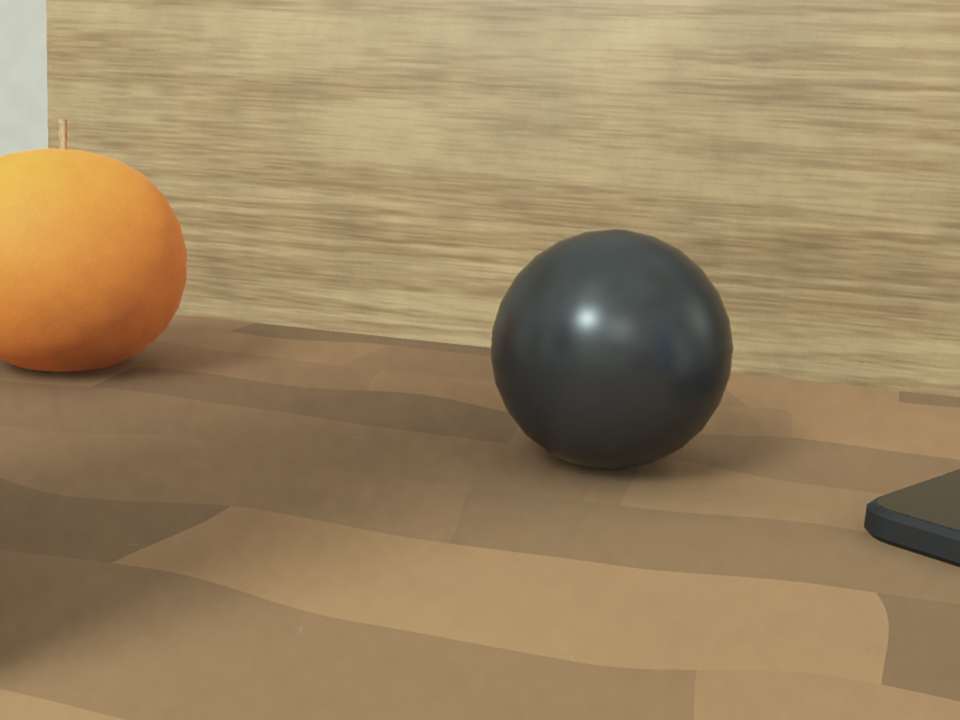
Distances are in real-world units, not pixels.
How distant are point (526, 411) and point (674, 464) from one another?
0.055 m

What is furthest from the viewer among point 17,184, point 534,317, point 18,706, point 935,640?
point 17,184

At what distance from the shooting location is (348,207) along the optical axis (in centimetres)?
62.9

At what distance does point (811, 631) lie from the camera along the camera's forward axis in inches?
8.13

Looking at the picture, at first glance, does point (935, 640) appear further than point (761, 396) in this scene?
No

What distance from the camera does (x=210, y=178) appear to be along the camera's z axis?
25.47 inches

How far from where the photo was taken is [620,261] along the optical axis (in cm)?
27.9

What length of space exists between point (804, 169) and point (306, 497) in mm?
390

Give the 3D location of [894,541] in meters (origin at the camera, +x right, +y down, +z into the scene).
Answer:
(0.097, 0.043, 0.255)

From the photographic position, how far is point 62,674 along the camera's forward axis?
0.173 metres

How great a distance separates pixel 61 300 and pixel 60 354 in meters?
0.022

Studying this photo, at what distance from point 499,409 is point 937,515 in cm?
15.3

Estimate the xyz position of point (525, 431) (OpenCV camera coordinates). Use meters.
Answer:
(0.013, 0.020, 0.298)

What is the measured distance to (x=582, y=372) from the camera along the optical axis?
0.272m

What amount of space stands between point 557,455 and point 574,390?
0.029 m

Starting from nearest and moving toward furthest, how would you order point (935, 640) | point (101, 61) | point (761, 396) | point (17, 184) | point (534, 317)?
1. point (935, 640)
2. point (534, 317)
3. point (17, 184)
4. point (761, 396)
5. point (101, 61)

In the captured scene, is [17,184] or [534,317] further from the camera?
[17,184]

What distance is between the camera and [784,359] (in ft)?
1.917

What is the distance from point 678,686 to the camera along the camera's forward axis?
0.181m

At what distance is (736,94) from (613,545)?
383mm

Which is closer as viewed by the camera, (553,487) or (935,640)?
(935,640)

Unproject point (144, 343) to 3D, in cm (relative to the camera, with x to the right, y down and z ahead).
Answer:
(-11.8, -0.6, 38.0)

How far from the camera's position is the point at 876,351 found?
0.572 metres
